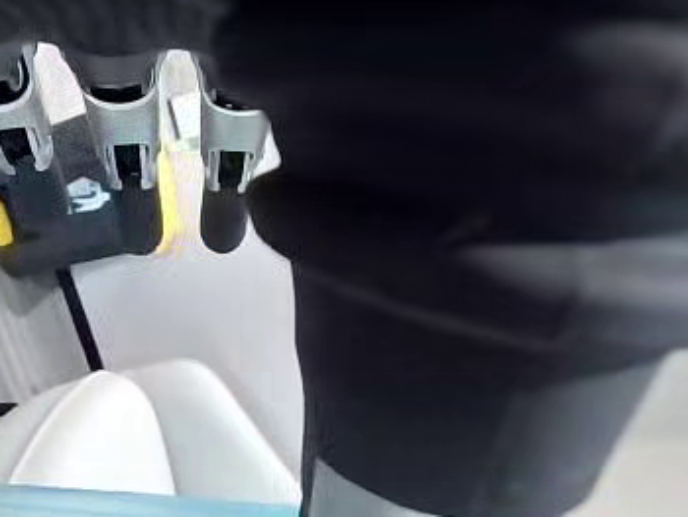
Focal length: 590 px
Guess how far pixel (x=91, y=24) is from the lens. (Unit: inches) 3.1 inches
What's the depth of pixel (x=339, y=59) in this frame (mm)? 54 millimeters
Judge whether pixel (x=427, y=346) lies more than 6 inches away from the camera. Nope
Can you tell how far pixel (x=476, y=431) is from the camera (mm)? 63 millimeters
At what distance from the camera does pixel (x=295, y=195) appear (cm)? 6.2 centimeters
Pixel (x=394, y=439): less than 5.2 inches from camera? Yep
